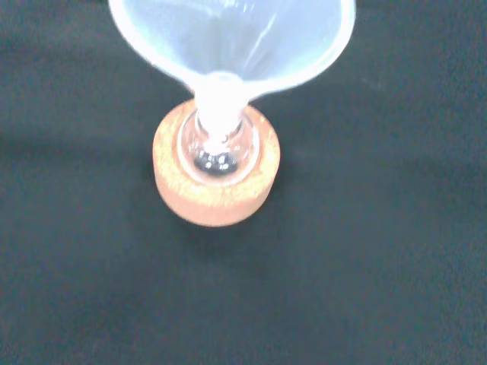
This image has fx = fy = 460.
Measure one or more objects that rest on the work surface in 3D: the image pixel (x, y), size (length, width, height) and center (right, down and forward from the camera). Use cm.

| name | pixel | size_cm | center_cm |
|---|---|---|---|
| round cork stand | [195, 202] | [7.6, 7.1, 3.1] | [-1.8, -1.0, 29.5] |

